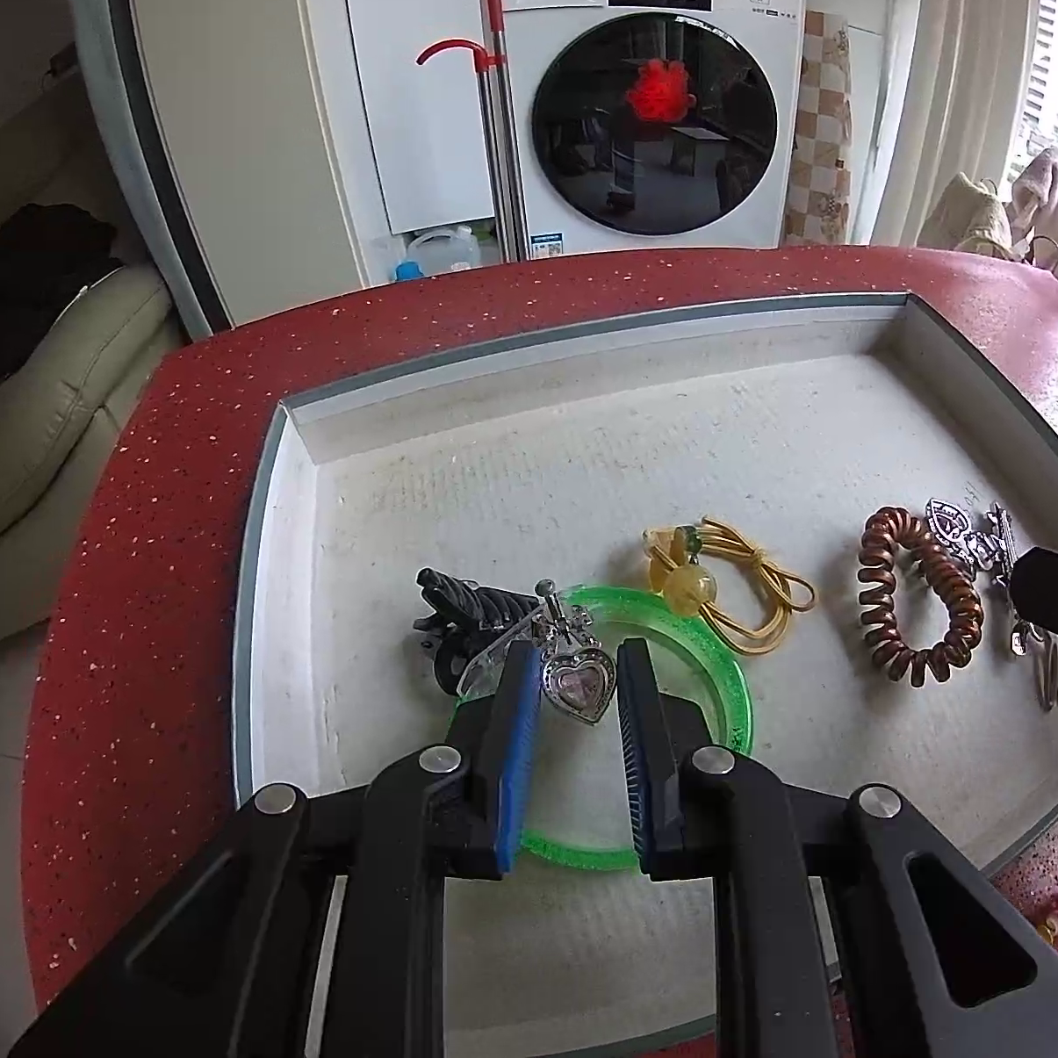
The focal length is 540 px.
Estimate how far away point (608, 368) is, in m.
0.210
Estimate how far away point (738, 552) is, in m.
0.164
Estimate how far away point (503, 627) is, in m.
0.138
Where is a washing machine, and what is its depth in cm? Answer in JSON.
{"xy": [654, 61], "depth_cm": 73.4}
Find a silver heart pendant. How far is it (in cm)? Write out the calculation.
Position in the image: (576, 679)
Edges: (563, 711), (595, 648)
Apparent size = √((595 − 563)² + (711 − 648)²) = 71 px
True size ≈ 1.8 cm
Depth = focal length × true size / apparent size = 540 × 1.8 / 71 = 13.7 cm
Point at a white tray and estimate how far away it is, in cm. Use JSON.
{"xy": [518, 461], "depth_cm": 19.9}
